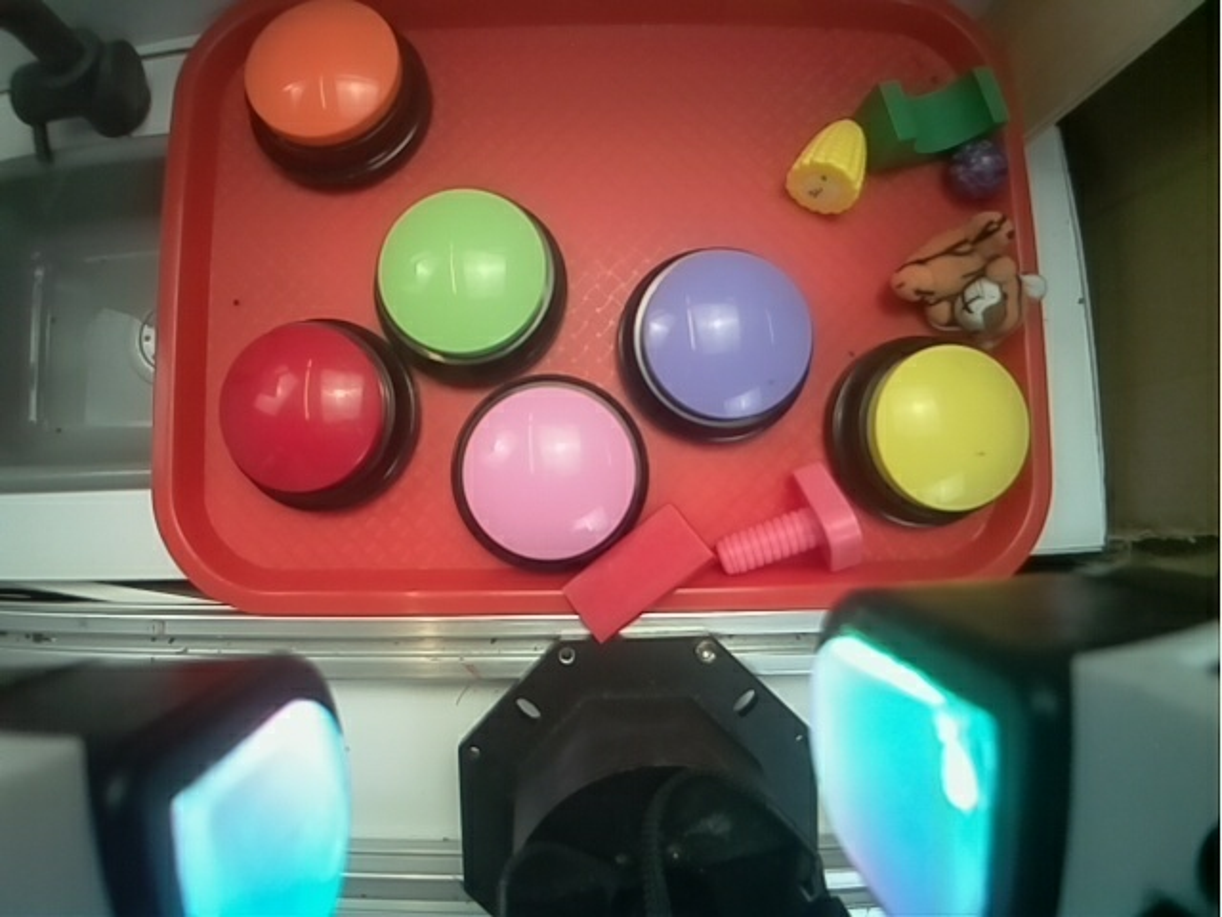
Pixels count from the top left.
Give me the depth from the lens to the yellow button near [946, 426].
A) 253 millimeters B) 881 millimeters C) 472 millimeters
A)
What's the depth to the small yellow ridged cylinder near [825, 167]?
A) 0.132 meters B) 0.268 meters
B)
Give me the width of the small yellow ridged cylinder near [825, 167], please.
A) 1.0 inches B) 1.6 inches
B)
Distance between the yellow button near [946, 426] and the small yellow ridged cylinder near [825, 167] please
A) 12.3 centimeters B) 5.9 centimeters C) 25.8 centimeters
A)
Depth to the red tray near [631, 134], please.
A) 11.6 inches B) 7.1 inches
A)
